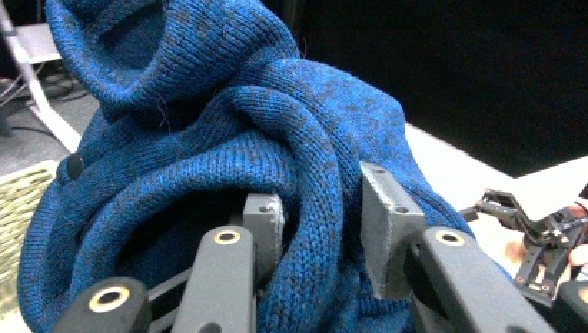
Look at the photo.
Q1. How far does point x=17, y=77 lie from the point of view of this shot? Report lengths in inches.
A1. 60.9 inches

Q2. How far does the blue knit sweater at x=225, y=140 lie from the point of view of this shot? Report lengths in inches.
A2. 3.7 inches

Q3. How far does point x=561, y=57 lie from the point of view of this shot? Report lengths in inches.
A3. 25.0 inches

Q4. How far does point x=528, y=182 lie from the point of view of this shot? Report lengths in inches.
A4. 13.9 inches

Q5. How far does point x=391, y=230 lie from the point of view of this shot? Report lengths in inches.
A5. 3.0 inches

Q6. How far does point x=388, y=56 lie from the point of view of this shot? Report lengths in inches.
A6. 36.3 inches

